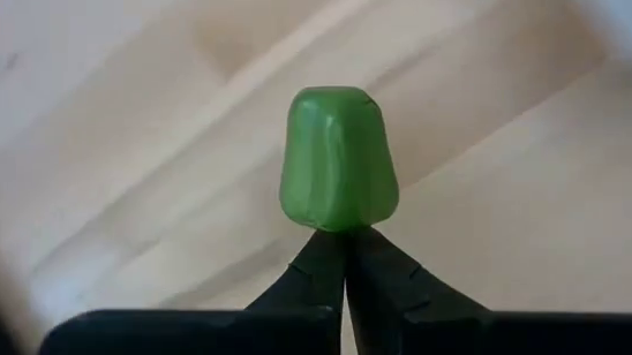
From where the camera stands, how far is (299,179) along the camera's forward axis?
9.4cm

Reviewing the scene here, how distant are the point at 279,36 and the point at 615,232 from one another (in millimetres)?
182

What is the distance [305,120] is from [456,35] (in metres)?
0.11

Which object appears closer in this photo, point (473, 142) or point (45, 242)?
point (473, 142)

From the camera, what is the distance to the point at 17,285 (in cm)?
23.4

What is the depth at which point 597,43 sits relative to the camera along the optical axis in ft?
0.53

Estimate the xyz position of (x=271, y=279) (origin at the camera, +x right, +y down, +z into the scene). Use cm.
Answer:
(-2.4, 5.4, 19.9)

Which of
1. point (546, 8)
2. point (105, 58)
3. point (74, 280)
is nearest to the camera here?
point (546, 8)

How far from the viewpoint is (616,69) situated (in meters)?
0.16

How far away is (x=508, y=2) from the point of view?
163mm

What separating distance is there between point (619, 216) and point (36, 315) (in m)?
0.33

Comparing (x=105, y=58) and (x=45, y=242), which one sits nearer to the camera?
(x=105, y=58)

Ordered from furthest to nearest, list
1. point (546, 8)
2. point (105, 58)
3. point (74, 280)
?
point (74, 280)
point (105, 58)
point (546, 8)

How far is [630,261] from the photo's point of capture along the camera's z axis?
6.81 inches

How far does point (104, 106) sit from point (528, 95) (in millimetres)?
217

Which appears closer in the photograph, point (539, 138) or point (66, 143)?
point (539, 138)

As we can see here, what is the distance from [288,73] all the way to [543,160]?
0.13m

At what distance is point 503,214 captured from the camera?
0.18 metres

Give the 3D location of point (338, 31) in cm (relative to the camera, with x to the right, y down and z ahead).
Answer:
(1.1, -6.9, 17.6)

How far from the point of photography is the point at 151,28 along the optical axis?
0.19m

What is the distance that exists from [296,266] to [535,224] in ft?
0.48

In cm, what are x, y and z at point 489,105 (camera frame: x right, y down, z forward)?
(7.9, -3.3, 17.0)

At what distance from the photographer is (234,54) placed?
7.25 inches
